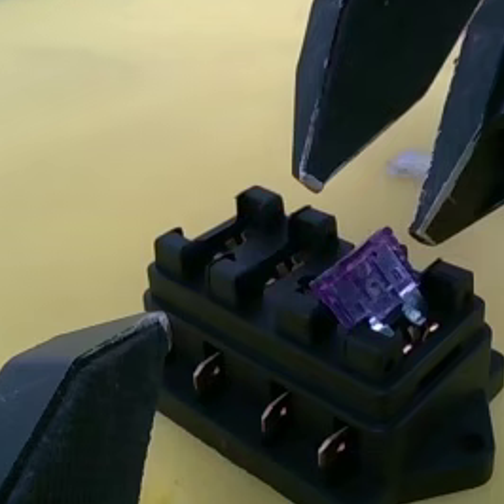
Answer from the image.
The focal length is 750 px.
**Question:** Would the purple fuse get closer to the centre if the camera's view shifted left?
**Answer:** no

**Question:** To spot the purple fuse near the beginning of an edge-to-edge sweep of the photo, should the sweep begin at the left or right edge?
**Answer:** right

